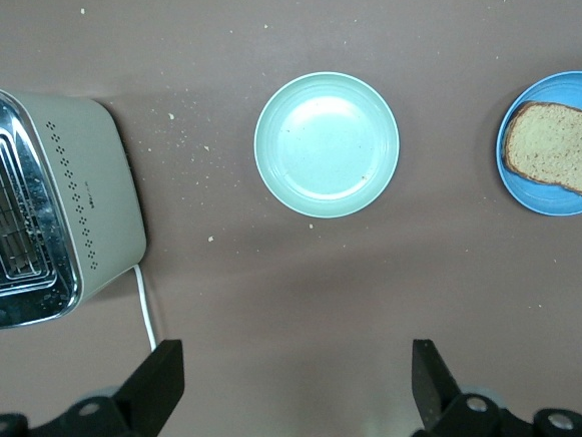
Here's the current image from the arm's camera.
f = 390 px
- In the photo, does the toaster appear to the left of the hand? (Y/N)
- Y.
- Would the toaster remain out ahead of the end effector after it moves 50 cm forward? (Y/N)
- N.
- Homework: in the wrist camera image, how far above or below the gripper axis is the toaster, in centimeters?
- Looks like 1.0 cm up.
